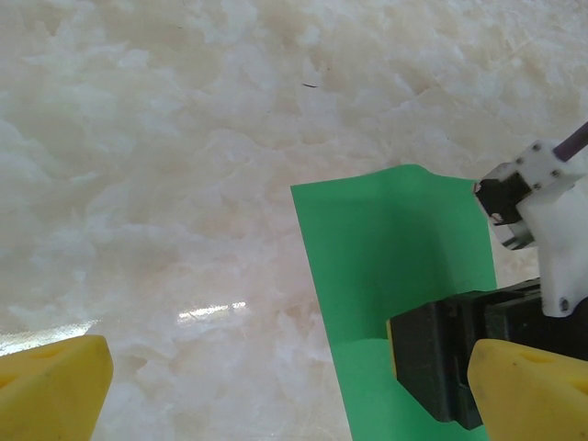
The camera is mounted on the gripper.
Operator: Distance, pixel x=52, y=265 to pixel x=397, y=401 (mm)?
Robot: About 230 millimeters.
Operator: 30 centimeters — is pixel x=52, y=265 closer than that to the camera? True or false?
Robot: True.
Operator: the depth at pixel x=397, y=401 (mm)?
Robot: About 245 millimeters.
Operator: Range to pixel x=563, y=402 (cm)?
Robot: About 6.4 centimeters.
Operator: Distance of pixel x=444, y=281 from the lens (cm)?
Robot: About 28.0 centimeters.
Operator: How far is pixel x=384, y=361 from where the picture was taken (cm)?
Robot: About 24.8 centimeters.
